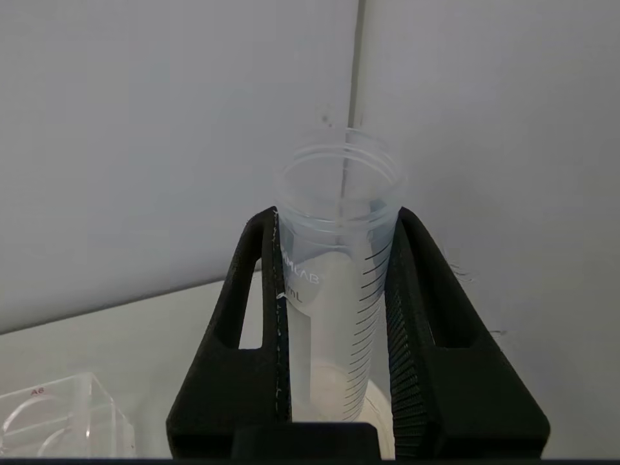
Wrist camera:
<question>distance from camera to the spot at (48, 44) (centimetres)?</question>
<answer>Approximately 20.7 cm.</answer>
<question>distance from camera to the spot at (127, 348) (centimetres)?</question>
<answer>Approximately 30.1 cm.</answer>
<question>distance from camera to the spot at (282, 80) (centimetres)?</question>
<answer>Approximately 26.6 cm.</answer>
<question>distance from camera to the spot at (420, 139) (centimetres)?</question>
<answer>Approximately 23.1 cm.</answer>
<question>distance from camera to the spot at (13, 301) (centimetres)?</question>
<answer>Approximately 30.4 cm.</answer>
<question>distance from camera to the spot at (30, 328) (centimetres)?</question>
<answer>Approximately 31.2 cm.</answer>
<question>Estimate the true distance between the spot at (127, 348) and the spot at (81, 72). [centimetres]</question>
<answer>I get 18.8 cm.</answer>
